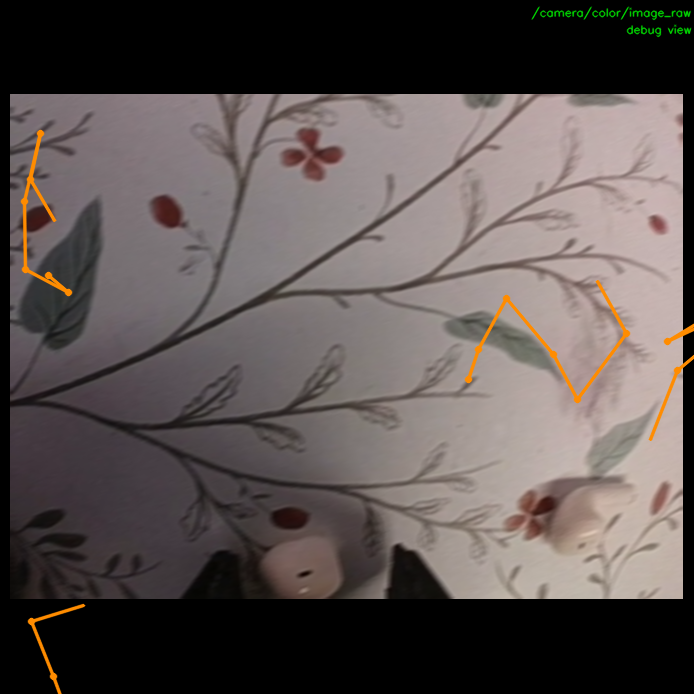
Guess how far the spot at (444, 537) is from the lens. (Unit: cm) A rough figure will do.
10 cm
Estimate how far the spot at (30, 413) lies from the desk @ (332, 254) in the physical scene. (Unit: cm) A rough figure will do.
8 cm
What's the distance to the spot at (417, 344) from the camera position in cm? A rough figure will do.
10 cm
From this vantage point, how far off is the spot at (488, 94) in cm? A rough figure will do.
10 cm
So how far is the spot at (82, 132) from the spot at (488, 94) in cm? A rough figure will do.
10 cm
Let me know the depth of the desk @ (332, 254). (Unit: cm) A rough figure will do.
9 cm
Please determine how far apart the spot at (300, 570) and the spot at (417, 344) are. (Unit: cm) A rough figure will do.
6 cm
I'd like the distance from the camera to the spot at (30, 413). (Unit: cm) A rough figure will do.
8 cm
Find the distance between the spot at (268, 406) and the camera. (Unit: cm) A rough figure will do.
9 cm
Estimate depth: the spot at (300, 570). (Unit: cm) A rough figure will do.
9 cm
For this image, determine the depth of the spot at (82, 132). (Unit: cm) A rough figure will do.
8 cm
